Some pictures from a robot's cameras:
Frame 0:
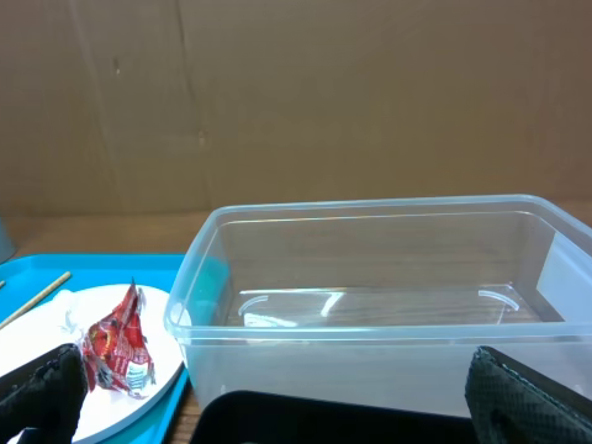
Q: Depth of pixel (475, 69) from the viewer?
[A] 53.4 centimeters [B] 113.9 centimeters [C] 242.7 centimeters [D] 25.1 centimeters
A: [A]
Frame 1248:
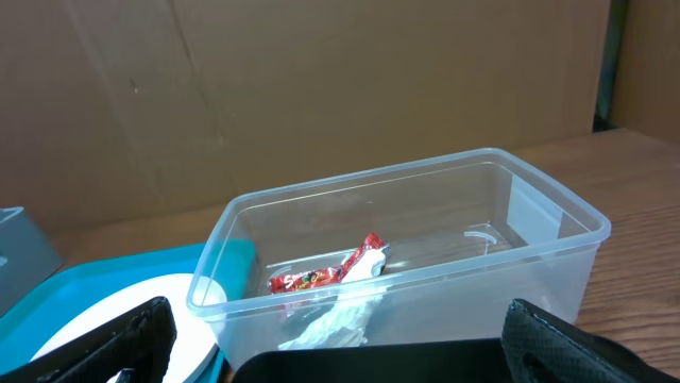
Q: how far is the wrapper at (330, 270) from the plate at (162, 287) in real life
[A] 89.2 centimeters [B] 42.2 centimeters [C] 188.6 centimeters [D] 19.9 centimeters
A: [D]
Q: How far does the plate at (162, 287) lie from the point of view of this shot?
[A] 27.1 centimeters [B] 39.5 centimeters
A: [B]
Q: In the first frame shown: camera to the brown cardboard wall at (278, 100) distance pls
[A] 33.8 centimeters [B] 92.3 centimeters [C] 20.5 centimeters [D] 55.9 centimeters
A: [D]
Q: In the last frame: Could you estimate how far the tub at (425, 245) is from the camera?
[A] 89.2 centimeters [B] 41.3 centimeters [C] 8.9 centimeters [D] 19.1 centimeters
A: [B]
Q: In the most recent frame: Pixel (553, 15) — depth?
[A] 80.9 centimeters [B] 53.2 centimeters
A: [B]
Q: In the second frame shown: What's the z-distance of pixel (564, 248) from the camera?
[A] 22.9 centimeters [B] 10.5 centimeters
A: [A]
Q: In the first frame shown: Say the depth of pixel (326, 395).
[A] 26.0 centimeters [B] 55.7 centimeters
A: [A]
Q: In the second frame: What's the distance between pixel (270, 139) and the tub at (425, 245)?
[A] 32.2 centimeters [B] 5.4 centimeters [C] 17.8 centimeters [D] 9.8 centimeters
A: [A]
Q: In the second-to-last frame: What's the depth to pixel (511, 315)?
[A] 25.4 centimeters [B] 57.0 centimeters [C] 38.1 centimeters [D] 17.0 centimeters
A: [C]
